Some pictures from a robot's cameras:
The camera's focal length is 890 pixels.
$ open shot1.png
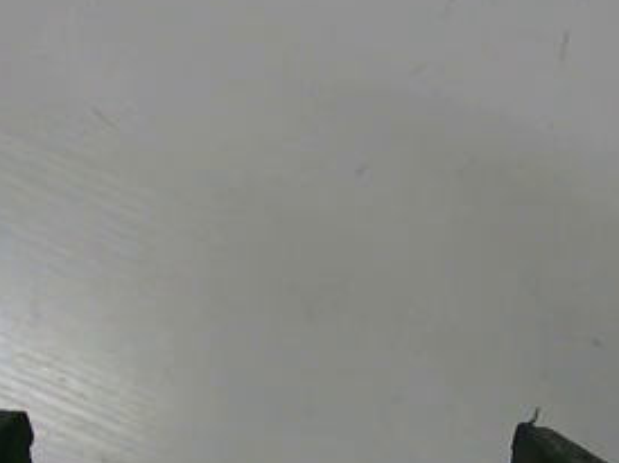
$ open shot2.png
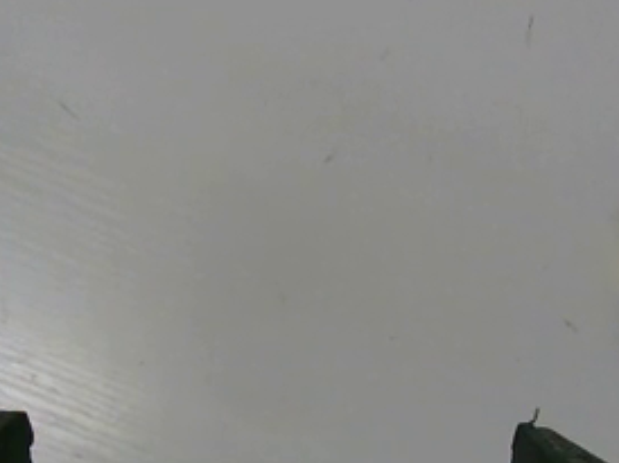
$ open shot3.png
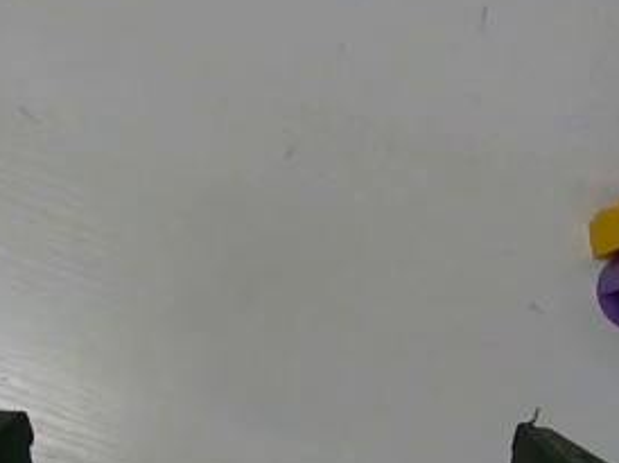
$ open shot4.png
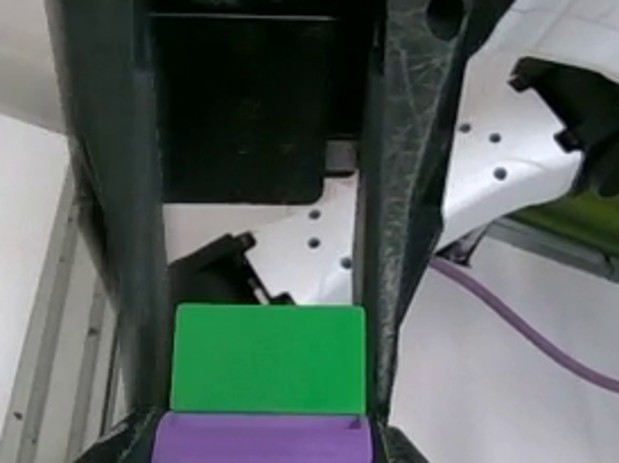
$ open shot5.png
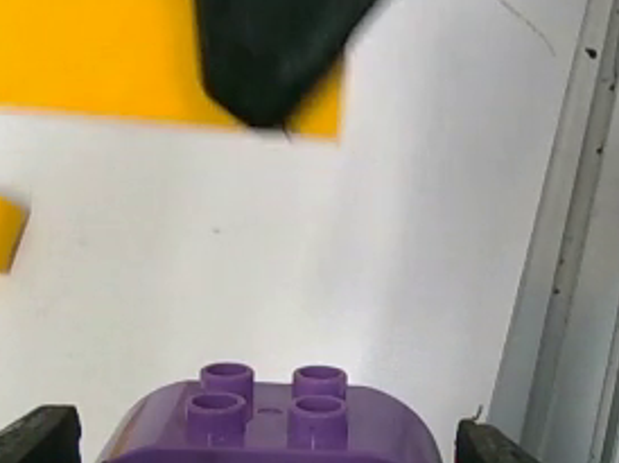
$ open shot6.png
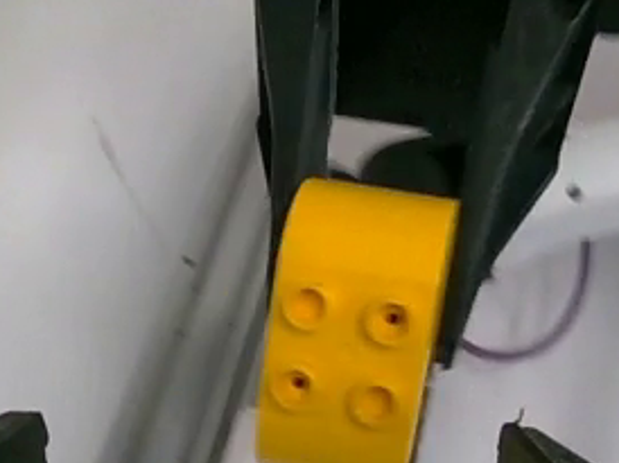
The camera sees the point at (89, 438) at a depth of 46.0 cm.
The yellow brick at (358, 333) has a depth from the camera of 17.0 cm.
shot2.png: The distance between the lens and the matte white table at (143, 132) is 38.7 cm.
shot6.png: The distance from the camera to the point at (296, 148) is 19.5 cm.
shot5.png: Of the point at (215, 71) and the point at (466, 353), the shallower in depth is the point at (215, 71).
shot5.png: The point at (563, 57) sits 42.3 cm from the camera.
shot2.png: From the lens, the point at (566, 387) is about 41.9 cm away.
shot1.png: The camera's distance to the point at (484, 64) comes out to 44.4 cm.
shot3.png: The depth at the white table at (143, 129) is 39.7 cm.
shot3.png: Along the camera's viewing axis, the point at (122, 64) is 40.2 cm out.
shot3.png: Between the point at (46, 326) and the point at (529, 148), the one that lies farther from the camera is the point at (529, 148).
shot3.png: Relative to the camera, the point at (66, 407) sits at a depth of 35.5 cm.
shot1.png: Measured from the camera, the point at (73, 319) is 35.8 cm away.
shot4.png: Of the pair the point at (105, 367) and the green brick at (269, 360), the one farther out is the point at (105, 367).
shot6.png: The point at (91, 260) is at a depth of 51.3 cm.
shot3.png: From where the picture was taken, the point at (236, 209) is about 40.0 cm away.
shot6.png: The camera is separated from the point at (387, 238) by 17.4 cm.
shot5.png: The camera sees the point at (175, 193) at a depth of 41.5 cm.
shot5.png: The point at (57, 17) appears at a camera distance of 12.7 cm.
